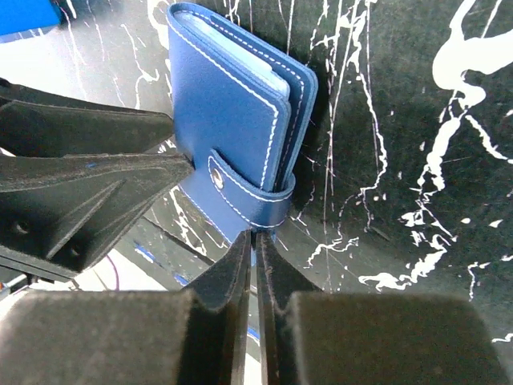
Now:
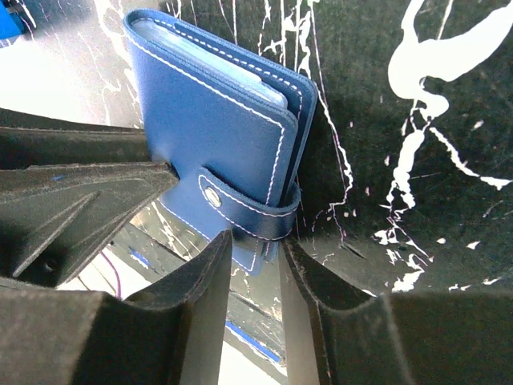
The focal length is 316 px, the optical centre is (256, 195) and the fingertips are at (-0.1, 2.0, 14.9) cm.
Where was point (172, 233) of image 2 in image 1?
[188, 224]
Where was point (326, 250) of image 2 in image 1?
[351, 234]
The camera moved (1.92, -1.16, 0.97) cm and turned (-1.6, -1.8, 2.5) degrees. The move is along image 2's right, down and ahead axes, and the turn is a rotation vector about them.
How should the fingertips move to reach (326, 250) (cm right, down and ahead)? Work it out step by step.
In image 1: (351, 234)
Lens distortion: small
With the camera's turn undone = (351, 234) rotated by (1.6, 1.8, -2.5) degrees = (363, 221)
Shift in x = 363 − 326 = 37 px
Pixels from centre = 363 − 256 = 107 px
Depth = (focal length × move right − pixels from centre × move ahead) ÷ shift = (316 × 1.92 − 107 × 0.97) ÷ 37 = (606.72 − 103.79) ÷ 37 = 502.93 ÷ 37 = 13.6 cm
Right of the camera = (x − centre x) × depth ÷ focal length = (326 − 256) × 13.6 ÷ 316 = 3.0 cm
Down from the camera = (y − centre y) × depth ÷ focal length = (250 − 195) × 13.6 ÷ 316 = 2.4 cm
From the fingertips = (right, down, depth) − fingertips = (3.0, 2.4, 13.6) − (-0.1, 2.0, 14.9) = (3.1, 0.4, -1.3) cm
Is that point where the fingertips would close? maybe
